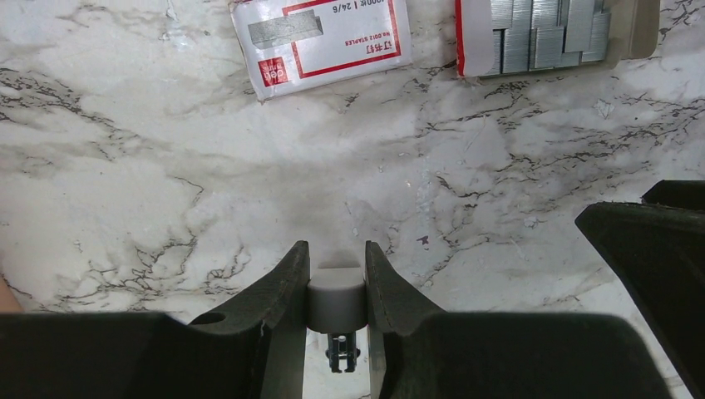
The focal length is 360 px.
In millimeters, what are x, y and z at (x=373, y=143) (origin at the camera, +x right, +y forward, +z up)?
(9, 177, 30)

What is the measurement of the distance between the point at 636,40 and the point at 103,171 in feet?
0.817

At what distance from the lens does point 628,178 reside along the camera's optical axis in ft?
0.657

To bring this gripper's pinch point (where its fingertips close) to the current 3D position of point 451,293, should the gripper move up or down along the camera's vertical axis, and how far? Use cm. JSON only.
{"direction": "down", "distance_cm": 3.4}

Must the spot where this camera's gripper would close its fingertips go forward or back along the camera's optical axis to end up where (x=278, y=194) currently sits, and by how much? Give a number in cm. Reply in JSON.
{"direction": "forward", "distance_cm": 3.1}

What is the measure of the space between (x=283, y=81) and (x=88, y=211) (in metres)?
0.116

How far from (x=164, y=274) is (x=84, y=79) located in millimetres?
98

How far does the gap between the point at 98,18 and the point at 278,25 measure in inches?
2.98

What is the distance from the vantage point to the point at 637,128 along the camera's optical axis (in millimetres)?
190

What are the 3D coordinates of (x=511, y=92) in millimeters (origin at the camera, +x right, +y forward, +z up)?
(77, 176, 55)

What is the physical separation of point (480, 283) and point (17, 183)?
24.1 cm

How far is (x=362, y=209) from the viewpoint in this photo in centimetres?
18.8

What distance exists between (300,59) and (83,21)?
0.090 meters

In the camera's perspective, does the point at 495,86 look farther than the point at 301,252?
Yes

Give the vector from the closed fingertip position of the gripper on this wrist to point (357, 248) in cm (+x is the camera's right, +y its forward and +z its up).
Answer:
(0.8, 4.6, -0.6)

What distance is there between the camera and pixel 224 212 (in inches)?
7.07

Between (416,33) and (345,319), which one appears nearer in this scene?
(345,319)

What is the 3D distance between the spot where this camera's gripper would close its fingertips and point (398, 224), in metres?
0.054

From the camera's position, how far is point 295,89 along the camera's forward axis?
0.149 m

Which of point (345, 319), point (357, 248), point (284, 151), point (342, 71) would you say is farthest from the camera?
point (357, 248)

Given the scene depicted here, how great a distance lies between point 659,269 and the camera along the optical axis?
4.85 inches

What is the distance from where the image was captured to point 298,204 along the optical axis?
0.600 ft

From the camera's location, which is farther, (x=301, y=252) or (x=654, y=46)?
(x=654, y=46)

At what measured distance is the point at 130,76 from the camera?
15.4cm

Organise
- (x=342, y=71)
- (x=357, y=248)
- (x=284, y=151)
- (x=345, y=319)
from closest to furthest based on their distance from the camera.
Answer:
(x=345, y=319), (x=342, y=71), (x=284, y=151), (x=357, y=248)

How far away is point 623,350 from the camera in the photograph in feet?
0.105

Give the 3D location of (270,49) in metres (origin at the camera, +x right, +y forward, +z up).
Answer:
(-0.034, 0.143, 0.062)
